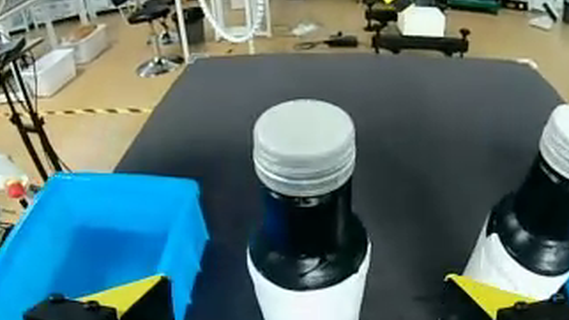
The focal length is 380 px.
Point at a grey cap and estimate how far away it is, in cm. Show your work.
Position in the image: (303, 137)
Edges: (253, 148), (354, 148)
Size in pixels = 354 - 253 = 101 px
True size ≈ 3.7 cm
Depth = focal length · true size / size in pixels = 380 · 3.7 / 101 = 13.9 cm
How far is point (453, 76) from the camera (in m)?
0.610
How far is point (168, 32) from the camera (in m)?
2.651
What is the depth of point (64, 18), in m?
3.575
